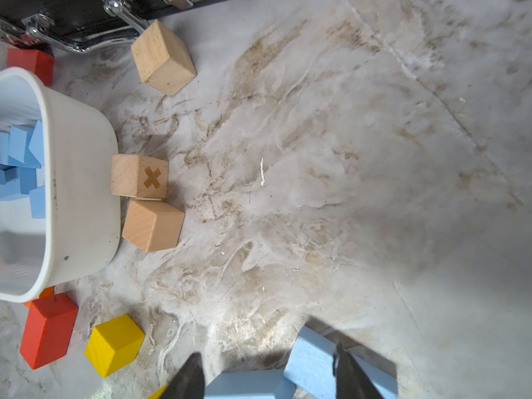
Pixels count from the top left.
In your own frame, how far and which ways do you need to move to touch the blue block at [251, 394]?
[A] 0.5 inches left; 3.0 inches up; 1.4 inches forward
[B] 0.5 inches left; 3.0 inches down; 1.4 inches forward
[B]
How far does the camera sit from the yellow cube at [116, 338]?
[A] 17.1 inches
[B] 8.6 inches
[B]
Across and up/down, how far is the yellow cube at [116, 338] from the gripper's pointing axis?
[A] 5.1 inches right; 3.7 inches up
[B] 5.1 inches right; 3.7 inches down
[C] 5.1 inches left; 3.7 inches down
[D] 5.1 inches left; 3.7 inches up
[C]
